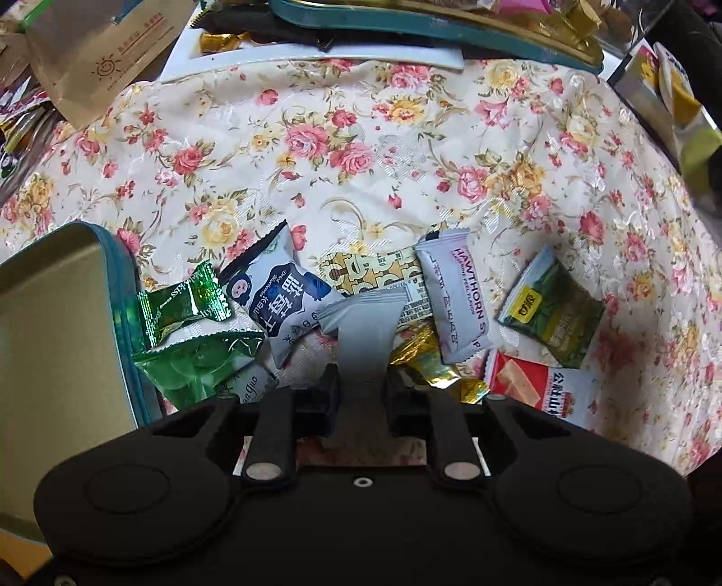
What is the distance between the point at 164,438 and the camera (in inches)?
2.50

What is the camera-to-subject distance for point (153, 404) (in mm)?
150

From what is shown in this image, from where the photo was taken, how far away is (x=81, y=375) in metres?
0.156

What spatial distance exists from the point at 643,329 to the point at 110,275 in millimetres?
344

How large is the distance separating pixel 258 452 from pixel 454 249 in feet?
0.419

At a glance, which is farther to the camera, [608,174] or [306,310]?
[608,174]

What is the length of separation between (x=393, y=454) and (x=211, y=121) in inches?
9.18

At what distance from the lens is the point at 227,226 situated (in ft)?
0.590

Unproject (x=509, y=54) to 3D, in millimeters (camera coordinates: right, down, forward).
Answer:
(111, -184, 192)

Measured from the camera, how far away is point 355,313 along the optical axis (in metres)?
0.144

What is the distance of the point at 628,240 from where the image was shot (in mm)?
196

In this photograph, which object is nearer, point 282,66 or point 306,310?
point 306,310

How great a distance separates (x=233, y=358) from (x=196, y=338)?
0.020 meters

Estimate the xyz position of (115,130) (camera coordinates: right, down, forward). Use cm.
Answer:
(-17.2, -11.2, 16.4)

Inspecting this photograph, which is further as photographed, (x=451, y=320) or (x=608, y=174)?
(x=608, y=174)

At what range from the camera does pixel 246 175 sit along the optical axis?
18.4 centimetres

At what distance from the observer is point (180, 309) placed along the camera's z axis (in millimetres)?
159

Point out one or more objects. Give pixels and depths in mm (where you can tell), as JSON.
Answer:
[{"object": "loose snacks", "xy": [289, 298], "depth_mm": 153}, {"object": "grey sachet", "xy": [368, 331], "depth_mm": 144}, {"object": "gold tin", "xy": [53, 324]}]
